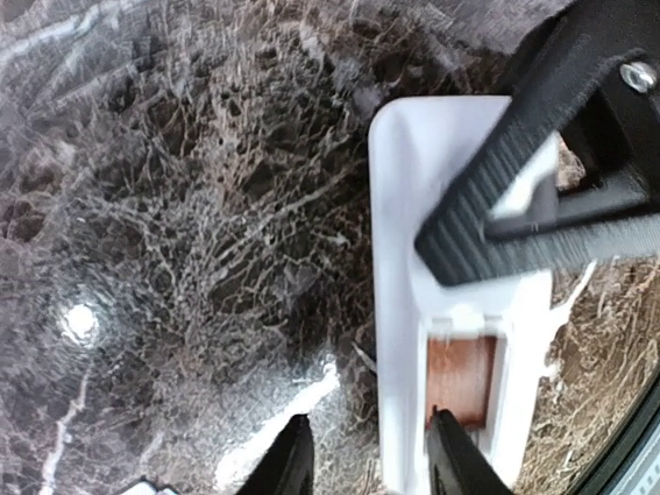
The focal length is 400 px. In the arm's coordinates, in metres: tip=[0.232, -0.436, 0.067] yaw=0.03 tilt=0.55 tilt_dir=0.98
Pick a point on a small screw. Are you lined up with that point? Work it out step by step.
Small screw: pixel (637, 75)
Spot straight below the gripper: (326, 369)
Gap right in the picture ≈ 0.041 m
Gap up in the picture ≈ 0.081 m
Picture right, in the arm's axes = (cos(yaw), sin(yaw)) = (cos(0.03), sin(0.03)) = (1.000, 0.030)
Picture up, in the arm's axes = (-sin(yaw), cos(yaw)) = (-0.030, 1.000)
Move = gap right · picture right + gap up · picture up = 0.041 · (1.000, 0.030) + 0.081 · (-0.030, 1.000) = (0.039, 0.082) m
Target = tip + move = (0.232, -0.436) + (0.039, 0.082) = (0.271, -0.354) m
Distance to move = √(0.039² + 0.082²) = 0.091 m
Lined up (within 0.02 m)? 0.091 ≥ 0.02, so no
